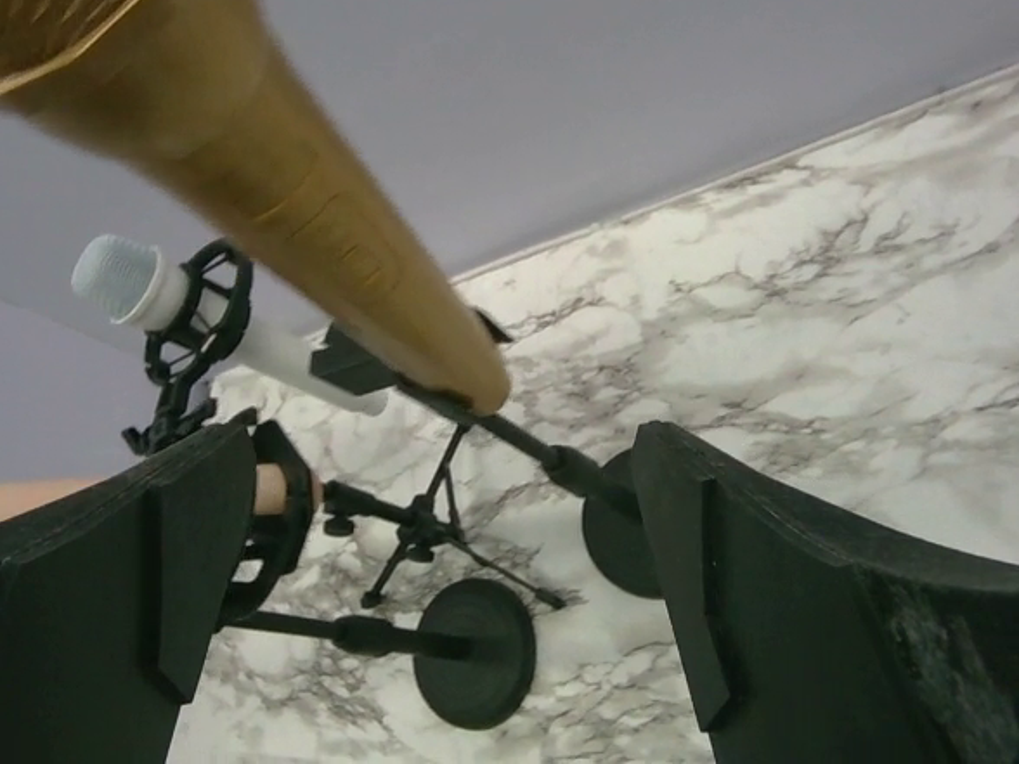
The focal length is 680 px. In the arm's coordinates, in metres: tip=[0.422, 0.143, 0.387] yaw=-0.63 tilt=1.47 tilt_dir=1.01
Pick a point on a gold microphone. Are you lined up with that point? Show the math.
Gold microphone: pixel (123, 40)
Spot straight below the gripper: (822, 658)
Gap right in the picture ≈ 0.018 m (measured in the arm's xy plane; from this camera angle, the point appears left of the landing spot)
Gap up in the picture ≈ 0.016 m
Picture right, in the arm's axes = (cos(yaw), sin(yaw)) = (cos(-0.63), sin(-0.63)) = (0.808, -0.589)
Picture up, in the arm's axes = (-sin(yaw), cos(yaw)) = (0.589, 0.808)
Move = gap right · picture right + gap up · picture up = 0.018 · (0.808, -0.589) + 0.016 · (0.589, 0.808) = (0.024, 0.002) m
Target = tip + move = (0.422, 0.143) + (0.024, 0.002) = (0.446, 0.145) m
Distance to move = √(0.024² + 0.002²) = 0.024 m
Lined up (within 0.02 m)? 0.024 ≥ 0.02, so no
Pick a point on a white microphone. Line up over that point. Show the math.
White microphone: pixel (127, 278)
Spot straight below the gripper: (822, 658)
Gap right in the picture ≈ -0.239 m
Gap up in the picture ≈ 0.176 m
Picture right, in the arm's axes = (cos(yaw), sin(yaw)) = (cos(-0.63), sin(-0.63)) = (0.808, -0.589)
Picture up, in the arm's axes = (-sin(yaw), cos(yaw)) = (0.589, 0.808)
Move = gap right · picture right + gap up · picture up = -0.239 · (0.808, -0.589) + 0.176 · (0.589, 0.808) = (-0.089, 0.283) m
Target = tip + move = (0.422, 0.143) + (-0.089, 0.283) = (0.333, 0.426) m
Distance to move = √((-0.089)² + 0.283²) = 0.297 m
Lined up to begin with (within 0.02 m)? 0.297 ≥ 0.02, so no
